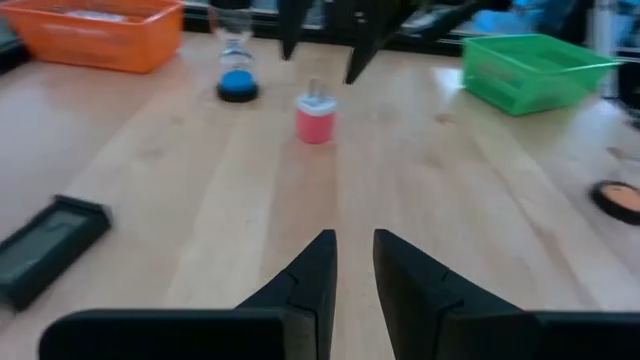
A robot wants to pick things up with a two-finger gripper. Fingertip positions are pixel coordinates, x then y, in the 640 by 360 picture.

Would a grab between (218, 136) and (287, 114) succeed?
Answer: No

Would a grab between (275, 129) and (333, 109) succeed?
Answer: Yes

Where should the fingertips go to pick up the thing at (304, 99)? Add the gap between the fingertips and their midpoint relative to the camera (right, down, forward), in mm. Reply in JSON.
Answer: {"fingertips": [[283, 133], [338, 116]], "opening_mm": 61, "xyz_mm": [-9, -53, 295]}

